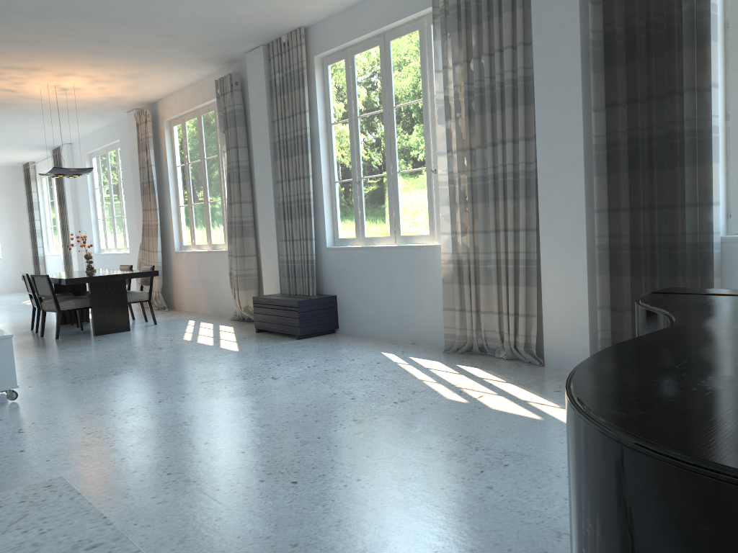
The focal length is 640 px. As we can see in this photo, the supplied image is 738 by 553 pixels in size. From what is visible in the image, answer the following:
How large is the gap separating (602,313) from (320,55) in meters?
4.04

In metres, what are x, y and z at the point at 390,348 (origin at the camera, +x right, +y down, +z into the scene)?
(0.20, 0.58, 5.78)

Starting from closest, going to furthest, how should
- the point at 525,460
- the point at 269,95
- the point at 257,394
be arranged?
1. the point at 525,460
2. the point at 257,394
3. the point at 269,95

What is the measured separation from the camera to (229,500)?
2667 mm

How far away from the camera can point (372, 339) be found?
6317mm

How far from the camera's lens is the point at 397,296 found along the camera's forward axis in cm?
607

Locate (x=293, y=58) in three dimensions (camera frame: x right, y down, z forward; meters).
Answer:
(-0.80, -2.40, 6.80)

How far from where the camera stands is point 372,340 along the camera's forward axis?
20.5 feet

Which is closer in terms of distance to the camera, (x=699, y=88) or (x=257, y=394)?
(x=699, y=88)

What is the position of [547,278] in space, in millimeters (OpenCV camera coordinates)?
(1291, -46, 4624)

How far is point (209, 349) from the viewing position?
6.30 metres

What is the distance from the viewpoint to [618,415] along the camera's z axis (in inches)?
34.1

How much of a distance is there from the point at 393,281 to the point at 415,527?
3862 mm

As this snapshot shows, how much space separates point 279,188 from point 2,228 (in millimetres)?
12246

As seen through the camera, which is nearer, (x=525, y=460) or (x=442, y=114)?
(x=525, y=460)

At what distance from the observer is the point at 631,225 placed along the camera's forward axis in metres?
4.08

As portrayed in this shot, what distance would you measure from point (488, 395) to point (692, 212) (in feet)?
5.37

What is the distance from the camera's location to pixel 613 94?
4.08 m

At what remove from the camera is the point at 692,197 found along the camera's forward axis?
12.4ft

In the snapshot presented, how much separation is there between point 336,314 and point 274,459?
12.2 ft

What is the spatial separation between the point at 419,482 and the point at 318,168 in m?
4.64

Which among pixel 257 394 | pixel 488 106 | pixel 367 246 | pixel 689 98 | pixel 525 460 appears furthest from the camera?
pixel 367 246

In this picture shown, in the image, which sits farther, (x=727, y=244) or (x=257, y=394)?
(x=257, y=394)
